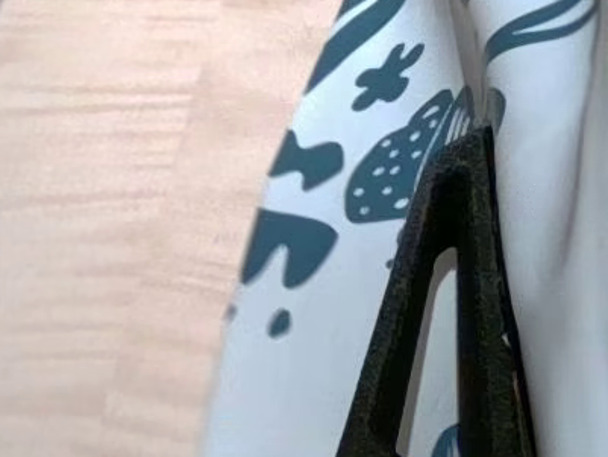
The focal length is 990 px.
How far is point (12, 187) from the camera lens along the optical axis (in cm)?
30.8

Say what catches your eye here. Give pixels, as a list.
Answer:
- bag [581, 94]

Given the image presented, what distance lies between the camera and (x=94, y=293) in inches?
11.02

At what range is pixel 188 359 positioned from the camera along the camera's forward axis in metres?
0.27

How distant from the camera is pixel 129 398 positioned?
0.26m

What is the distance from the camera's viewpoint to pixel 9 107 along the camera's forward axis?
0.33 m

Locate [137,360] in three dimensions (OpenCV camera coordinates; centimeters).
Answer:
(-4.3, 3.4, 26.5)

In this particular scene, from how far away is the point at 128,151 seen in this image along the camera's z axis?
31.6 cm

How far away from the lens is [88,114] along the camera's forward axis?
32.8 centimetres

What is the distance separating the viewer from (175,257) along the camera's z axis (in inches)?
11.32

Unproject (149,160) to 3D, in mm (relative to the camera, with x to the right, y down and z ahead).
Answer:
(-47, -21, 313)
